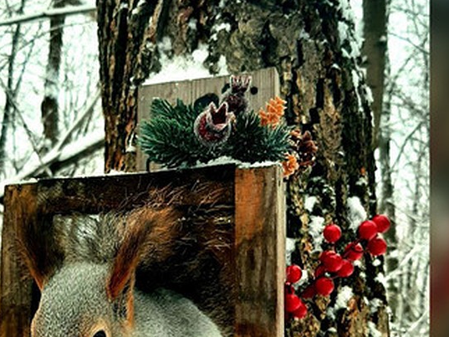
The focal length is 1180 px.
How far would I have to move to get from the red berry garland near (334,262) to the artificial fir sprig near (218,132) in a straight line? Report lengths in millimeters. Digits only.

155

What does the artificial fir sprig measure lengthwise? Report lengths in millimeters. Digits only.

125

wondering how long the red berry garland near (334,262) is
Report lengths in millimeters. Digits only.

113

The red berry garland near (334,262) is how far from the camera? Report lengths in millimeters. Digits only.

984

